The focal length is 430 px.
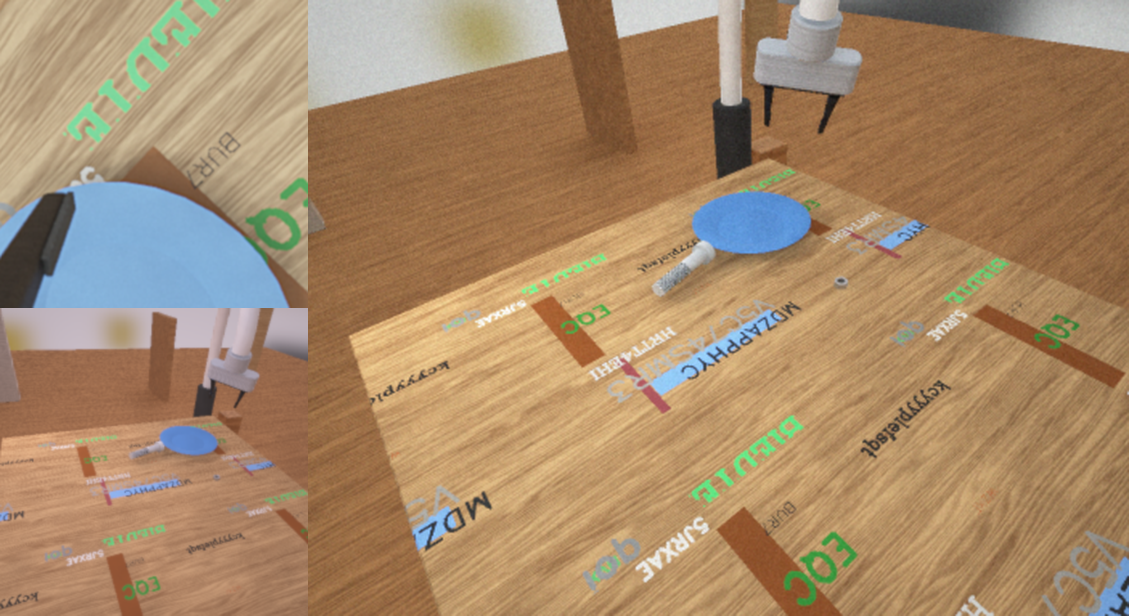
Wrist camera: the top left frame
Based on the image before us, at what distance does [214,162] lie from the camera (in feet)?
0.716

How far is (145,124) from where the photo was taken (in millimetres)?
220

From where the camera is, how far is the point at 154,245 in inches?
9.18

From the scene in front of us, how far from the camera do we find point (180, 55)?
0.206m

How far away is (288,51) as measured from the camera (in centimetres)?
19.4

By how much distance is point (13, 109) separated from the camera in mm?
235

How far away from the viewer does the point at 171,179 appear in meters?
0.226

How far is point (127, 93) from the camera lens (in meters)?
0.218
